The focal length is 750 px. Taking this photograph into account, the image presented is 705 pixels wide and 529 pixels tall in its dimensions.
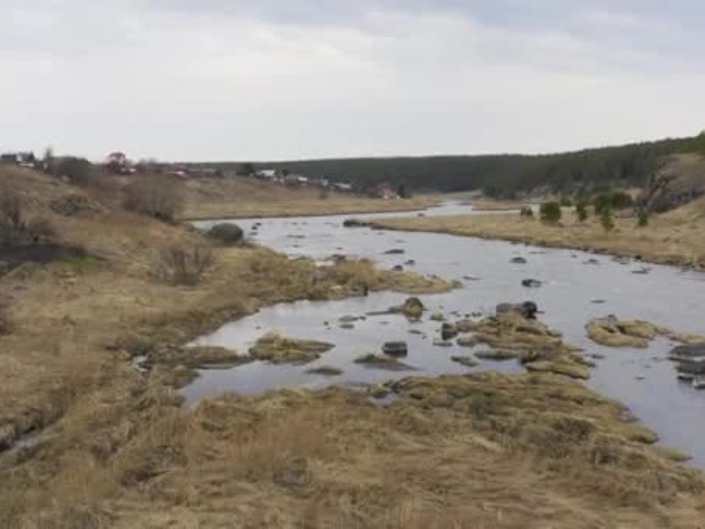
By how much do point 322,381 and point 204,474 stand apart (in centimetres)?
924

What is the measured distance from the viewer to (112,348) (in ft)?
87.7

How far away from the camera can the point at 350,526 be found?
12.2 metres

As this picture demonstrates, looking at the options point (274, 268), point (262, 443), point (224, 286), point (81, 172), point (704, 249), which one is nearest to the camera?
point (262, 443)

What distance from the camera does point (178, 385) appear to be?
23.0 m

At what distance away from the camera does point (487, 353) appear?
27.5 m

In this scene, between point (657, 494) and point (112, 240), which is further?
point (112, 240)

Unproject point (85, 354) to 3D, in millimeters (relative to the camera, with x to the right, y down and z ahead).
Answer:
(-8779, 2977, 24649)

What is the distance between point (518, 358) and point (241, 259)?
1152 inches

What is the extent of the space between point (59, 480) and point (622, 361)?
19698 millimetres

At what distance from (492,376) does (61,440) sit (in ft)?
42.3

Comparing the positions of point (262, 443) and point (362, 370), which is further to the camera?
point (362, 370)

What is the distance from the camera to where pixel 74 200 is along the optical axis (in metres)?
61.4

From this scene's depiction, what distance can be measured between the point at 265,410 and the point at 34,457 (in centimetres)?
555

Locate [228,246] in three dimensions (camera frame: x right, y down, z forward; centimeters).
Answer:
(-999, -142, 6016)

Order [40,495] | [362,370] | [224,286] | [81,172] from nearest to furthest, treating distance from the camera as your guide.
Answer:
[40,495], [362,370], [224,286], [81,172]

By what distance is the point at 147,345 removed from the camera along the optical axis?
27984 mm

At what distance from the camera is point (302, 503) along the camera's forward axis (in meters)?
13.3

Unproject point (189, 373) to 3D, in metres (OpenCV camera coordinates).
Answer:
(-5.33, 3.56, 24.48)

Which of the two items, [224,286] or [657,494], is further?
[224,286]

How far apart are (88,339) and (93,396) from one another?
719cm

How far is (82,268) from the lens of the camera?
3960 cm

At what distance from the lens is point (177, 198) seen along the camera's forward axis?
251ft
